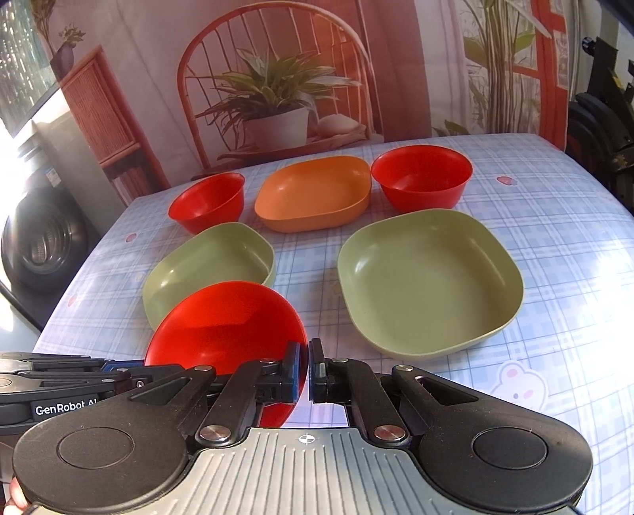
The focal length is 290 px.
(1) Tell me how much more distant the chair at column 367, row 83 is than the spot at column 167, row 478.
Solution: around 458 millimeters
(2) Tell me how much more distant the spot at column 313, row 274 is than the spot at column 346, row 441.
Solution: around 245 millimeters
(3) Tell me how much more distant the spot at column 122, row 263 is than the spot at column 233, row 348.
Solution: around 239 millimeters
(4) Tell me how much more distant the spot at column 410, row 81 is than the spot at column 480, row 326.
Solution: around 279 millimeters
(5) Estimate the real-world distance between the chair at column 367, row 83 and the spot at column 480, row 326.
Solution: around 520 millimeters
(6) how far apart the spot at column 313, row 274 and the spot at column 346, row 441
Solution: around 247 millimeters
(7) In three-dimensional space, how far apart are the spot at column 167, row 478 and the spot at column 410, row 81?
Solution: around 662 millimeters
